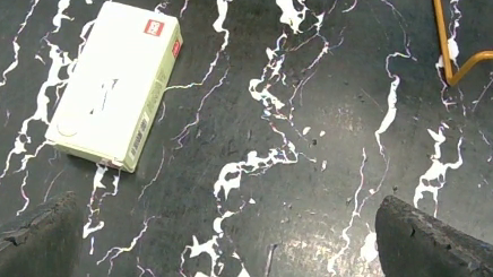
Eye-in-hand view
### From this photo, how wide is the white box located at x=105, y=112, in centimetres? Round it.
6 centimetres

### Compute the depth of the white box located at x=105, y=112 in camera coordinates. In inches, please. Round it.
13 inches

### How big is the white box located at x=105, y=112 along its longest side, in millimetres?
113 millimetres

